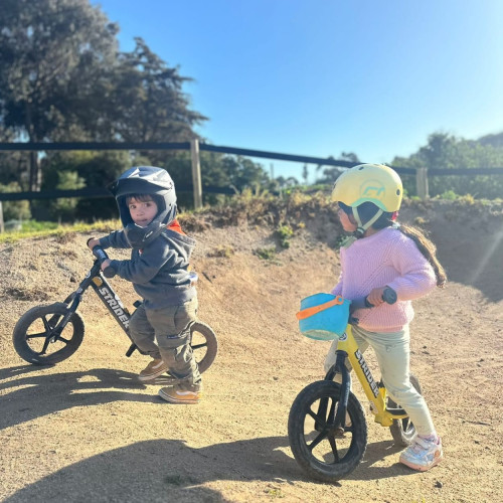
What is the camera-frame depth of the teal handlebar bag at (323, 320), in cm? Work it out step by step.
Opposite edges: (296, 315), (349, 315)
True span across the view ≈ 33.1 cm
Span in the image = 349 - 296 = 53 px
Focal length ≈ 460 px
Depth = focal length * true span / span in the image = 460 * 33.1 / 53 = 287.3 cm
